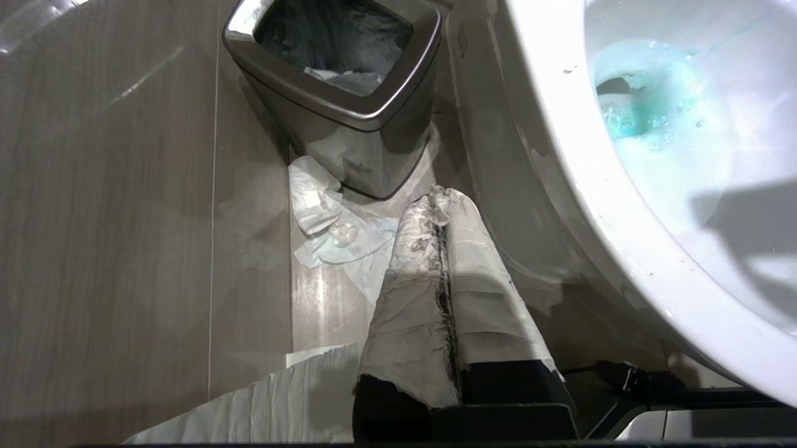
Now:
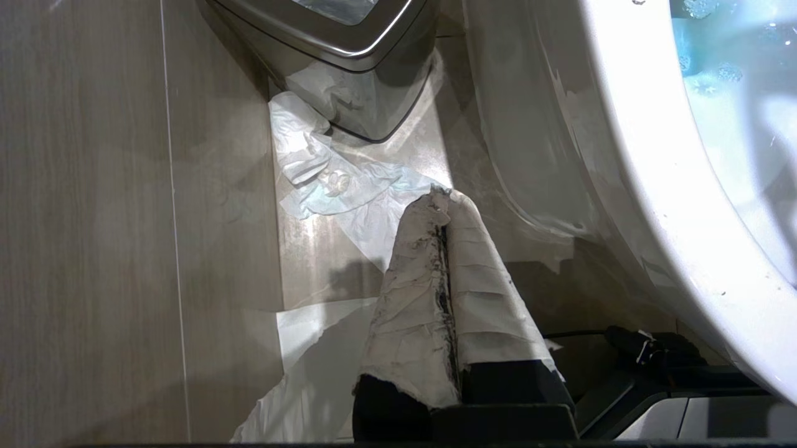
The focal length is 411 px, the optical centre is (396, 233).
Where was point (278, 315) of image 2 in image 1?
[287, 355]
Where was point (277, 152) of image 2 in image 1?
[293, 208]
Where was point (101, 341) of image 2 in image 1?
[153, 335]
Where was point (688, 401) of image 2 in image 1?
[667, 413]
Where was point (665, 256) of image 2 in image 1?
[604, 247]
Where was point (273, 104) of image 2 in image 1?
[292, 167]
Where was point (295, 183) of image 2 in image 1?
[309, 233]
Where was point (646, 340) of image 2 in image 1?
[630, 368]
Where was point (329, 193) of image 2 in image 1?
[338, 243]
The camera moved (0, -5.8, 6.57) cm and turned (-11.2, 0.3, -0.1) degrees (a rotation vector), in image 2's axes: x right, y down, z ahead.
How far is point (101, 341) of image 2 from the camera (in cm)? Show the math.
In image 1: (153, 335)
Lens distortion: small
With the camera's turn undone = (153, 335) rotated by (11.2, -0.3, 0.1) degrees = (157, 252)
Parallax in y = 252 - 341 = -89 px
Pixels from centre = 252 - 233 = 19 px
Depth = (focal length * move down - pixels from centre * move ahead) / parallax = (411 * (-5.8) - 19 * 6.57) / (-89) = (-2383.8 - 124.83) / (-89) = -2508.63 / (-89) = 28.2 cm
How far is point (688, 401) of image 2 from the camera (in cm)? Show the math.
In image 1: (667, 413)
Lens distortion: small
With the camera's turn undone = (667, 413) rotated by (11.2, -0.3, 0.1) degrees = (647, 324)
Parallax in y = 324 - 401 = -77 px
Pixels from centre = 324 - 233 = 91 px
Depth = (focal length * move down - pixels from centre * move ahead) / parallax = (411 * (-5.8) - 91 * 6.57) / (-77) = (-2383.8 - 597.87) / (-77) = -2981.67 / (-77) = 38.7 cm
